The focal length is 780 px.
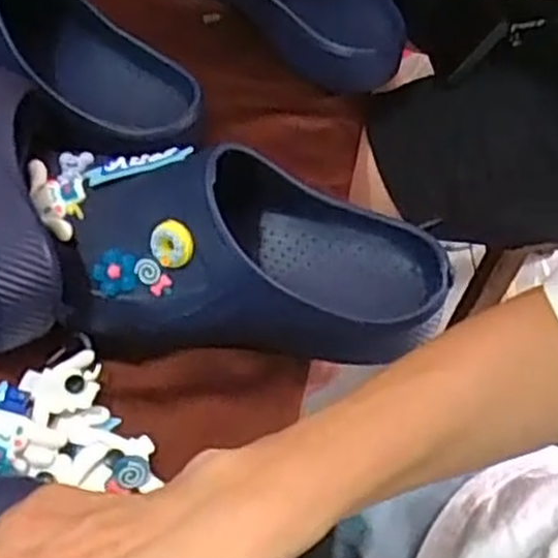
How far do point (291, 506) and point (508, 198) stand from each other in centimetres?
42.4

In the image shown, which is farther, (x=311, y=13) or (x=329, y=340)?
(x=311, y=13)

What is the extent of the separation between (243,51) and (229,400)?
0.32 metres

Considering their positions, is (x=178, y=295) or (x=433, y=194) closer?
(x=178, y=295)

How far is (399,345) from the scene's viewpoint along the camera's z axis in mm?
445

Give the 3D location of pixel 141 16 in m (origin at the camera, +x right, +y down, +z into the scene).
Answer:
(-0.125, -0.238, 0.691)

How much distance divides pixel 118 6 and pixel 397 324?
1.451ft

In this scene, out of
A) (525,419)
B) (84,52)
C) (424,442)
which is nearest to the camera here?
(424,442)

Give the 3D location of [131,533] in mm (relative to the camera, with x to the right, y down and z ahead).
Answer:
(-49, 84, 271)

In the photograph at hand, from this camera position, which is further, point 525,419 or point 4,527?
point 525,419

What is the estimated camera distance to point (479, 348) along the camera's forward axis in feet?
1.11

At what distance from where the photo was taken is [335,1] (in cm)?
61.9

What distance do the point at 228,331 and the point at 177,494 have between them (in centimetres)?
17.6

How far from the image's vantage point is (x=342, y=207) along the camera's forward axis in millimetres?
469

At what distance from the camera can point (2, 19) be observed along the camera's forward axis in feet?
1.67

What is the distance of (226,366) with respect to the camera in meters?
0.46

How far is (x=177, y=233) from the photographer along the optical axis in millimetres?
414

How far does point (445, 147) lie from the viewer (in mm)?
620

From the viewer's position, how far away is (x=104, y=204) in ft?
1.48

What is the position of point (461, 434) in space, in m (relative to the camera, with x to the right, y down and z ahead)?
(0.075, 0.063, 0.328)

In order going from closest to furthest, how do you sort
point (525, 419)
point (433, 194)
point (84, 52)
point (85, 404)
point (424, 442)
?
point (424, 442) < point (525, 419) < point (85, 404) < point (84, 52) < point (433, 194)

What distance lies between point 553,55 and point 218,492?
0.46 meters

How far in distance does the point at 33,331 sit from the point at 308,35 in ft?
1.01
